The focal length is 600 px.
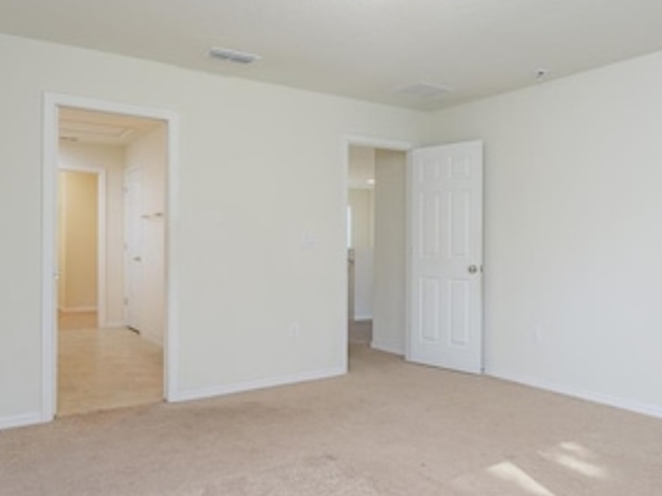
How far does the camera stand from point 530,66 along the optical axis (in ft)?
13.7

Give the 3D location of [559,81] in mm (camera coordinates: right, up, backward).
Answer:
(1772, 1278, -4475)

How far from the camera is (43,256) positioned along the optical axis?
3.95 metres

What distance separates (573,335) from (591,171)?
4.03 feet

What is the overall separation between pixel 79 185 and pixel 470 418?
7668mm

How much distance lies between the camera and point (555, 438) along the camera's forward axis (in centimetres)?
343

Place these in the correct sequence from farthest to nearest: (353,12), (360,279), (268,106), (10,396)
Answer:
(360,279) → (268,106) → (10,396) → (353,12)

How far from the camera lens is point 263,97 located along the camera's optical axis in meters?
4.80

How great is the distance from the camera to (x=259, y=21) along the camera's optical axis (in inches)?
136

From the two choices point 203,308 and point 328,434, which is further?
point 203,308

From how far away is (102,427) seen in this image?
3826 millimetres

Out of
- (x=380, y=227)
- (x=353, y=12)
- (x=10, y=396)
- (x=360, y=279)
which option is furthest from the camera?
(x=360, y=279)

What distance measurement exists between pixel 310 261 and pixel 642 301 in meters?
2.55

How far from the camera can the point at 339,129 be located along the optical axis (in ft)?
17.1

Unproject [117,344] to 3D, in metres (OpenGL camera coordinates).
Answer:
(-2.28, -1.04, -6.76)

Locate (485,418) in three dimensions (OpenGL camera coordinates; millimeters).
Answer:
(1022, -1101, -3856)

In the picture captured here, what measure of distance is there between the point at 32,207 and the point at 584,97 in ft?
12.6

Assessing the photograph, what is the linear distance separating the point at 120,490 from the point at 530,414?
2.54 m

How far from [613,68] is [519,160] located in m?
1.03

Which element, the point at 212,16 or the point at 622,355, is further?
the point at 622,355

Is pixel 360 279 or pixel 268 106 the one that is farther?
pixel 360 279

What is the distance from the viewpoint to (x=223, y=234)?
4644 millimetres

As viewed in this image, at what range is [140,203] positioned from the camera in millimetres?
7373
